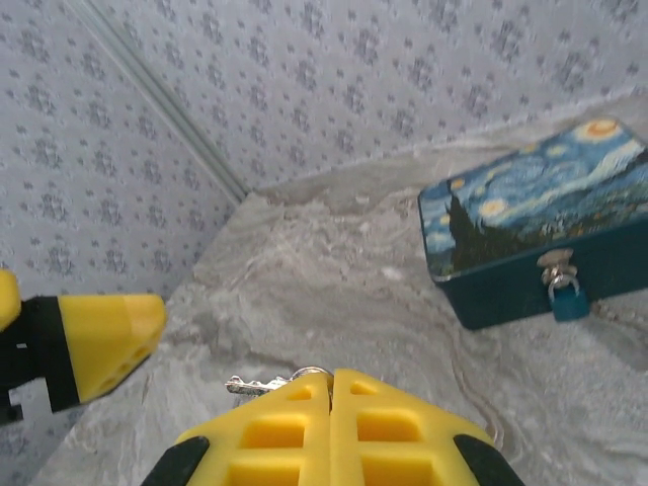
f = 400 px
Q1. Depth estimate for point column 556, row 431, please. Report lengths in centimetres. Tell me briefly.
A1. The range from the camera to point column 556, row 431 is 25.6cm.

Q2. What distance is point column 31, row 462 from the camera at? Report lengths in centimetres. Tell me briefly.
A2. In this image, the depth of point column 31, row 462 is roughly 57.5cm.

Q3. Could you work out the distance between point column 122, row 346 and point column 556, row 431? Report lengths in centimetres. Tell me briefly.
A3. The estimated distance from point column 556, row 431 to point column 122, row 346 is 27.1cm.

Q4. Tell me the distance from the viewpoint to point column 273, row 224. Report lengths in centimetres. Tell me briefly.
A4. Looking through the camera, point column 273, row 224 is about 69.3cm away.

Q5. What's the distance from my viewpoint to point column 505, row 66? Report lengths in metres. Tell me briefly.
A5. Point column 505, row 66 lies at roughly 0.507m from the camera.

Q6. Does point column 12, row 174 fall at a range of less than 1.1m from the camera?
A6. Yes.

